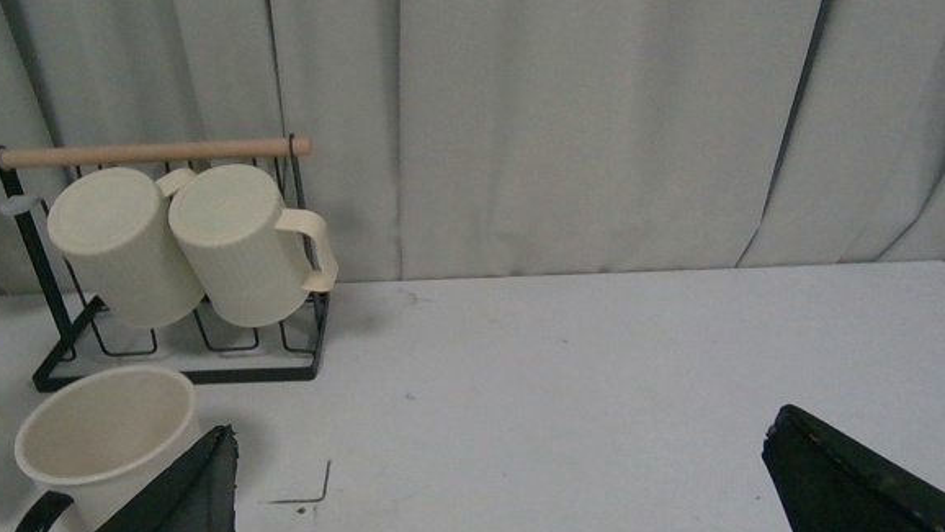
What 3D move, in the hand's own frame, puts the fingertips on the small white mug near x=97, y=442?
Left 208mm, down 213mm and forward 217mm.
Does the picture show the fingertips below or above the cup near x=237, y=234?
Below.
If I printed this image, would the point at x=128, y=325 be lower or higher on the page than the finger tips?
Higher.
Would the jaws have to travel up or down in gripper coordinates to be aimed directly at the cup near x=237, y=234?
Down.
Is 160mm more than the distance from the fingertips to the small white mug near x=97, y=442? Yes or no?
No.
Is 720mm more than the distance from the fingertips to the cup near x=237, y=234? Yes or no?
Yes.
